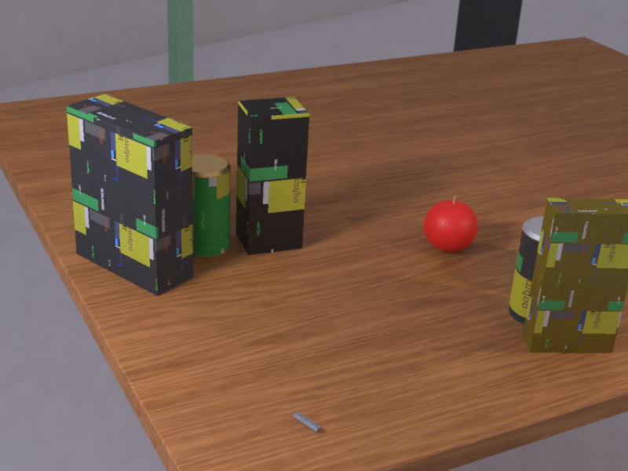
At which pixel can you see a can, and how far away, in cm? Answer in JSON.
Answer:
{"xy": [210, 206], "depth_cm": 124.9}

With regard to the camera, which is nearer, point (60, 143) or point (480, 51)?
point (60, 143)

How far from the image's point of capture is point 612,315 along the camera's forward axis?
1118 millimetres

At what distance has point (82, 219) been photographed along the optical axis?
1.245 m

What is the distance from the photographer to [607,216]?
41.64 inches

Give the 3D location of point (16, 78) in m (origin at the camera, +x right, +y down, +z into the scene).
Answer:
(-1.274, -0.672, 4.264)

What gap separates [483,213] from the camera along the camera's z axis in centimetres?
145.0

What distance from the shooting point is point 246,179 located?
1.264 m

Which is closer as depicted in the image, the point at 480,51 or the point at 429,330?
the point at 429,330

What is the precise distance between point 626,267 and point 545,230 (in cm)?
9.8

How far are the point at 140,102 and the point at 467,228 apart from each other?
731mm

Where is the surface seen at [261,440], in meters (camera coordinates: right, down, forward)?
(-0.051, 0.201, 0.975)

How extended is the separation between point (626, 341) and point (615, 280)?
0.356 ft

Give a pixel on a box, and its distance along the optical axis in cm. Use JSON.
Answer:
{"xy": [271, 174], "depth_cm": 125.7}

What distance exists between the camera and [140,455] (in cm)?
223.2

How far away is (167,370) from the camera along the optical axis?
106.8 centimetres

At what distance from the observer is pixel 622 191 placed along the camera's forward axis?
154.2cm

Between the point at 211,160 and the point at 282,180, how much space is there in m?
0.094
